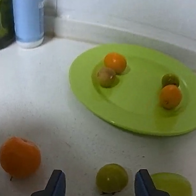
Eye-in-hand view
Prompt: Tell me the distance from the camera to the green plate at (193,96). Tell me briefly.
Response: About 28.5 cm.

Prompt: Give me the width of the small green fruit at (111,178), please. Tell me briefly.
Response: 3.0 cm or so.

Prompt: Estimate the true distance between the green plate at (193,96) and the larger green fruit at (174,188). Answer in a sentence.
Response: They're about 18.9 cm apart.

